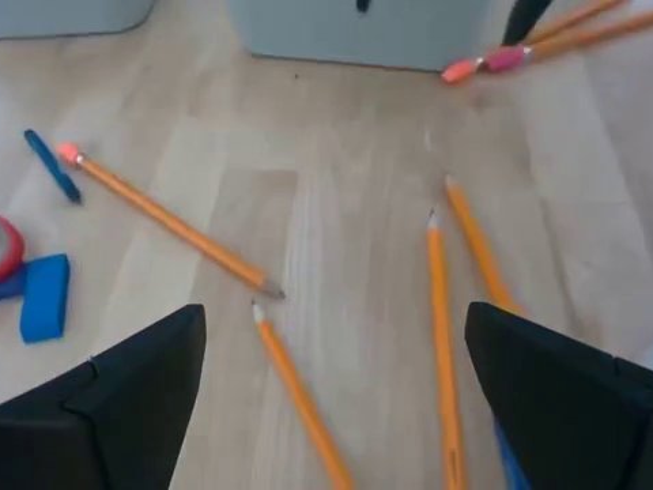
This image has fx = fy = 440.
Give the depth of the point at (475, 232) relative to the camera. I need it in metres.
0.237 metres

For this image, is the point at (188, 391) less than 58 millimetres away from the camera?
no

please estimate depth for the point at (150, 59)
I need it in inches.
13.9 inches

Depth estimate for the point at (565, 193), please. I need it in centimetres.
25.4 centimetres

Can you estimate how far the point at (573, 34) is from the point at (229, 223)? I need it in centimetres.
28.5 centimetres

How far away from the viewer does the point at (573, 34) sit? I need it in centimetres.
33.1 centimetres

